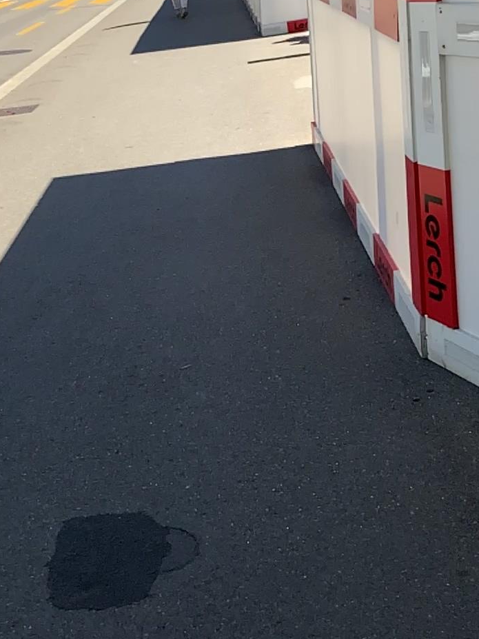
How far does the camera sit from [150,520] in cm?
281

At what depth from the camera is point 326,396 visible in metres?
3.43

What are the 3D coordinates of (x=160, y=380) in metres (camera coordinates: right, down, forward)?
(-0.26, 0.20, 3.65)

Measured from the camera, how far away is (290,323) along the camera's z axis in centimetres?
405

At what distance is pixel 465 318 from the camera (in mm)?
3407

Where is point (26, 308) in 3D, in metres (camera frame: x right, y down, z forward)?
(-0.87, -0.04, 4.45)

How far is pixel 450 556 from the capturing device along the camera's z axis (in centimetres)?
256

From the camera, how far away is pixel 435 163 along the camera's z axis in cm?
338

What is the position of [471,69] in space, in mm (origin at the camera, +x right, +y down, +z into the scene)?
(645, -693, 3071)

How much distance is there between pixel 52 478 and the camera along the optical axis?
306cm

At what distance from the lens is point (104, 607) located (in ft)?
8.11

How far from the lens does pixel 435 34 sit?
10.5 feet
